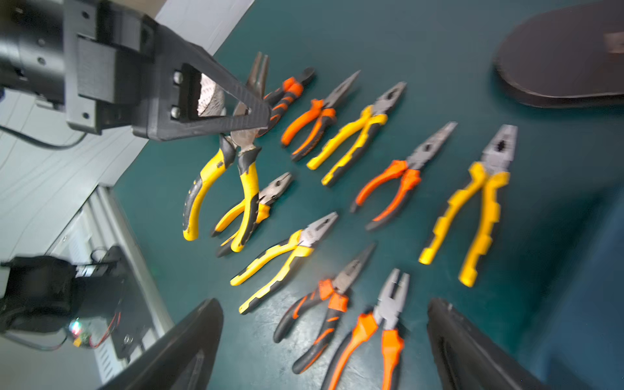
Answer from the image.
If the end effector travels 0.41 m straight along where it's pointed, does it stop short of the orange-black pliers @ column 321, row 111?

No.

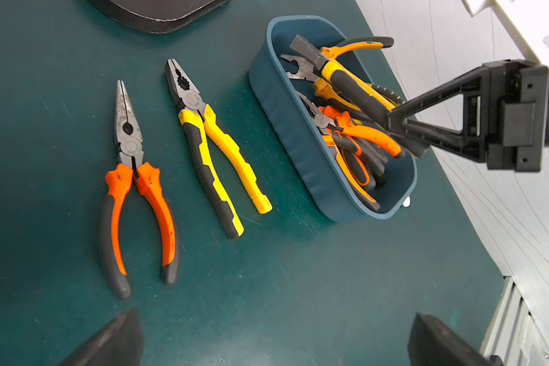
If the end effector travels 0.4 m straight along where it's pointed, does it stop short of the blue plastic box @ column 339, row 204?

No.

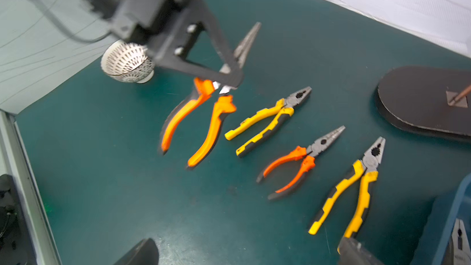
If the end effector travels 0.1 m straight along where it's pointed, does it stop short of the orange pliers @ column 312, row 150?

Yes.

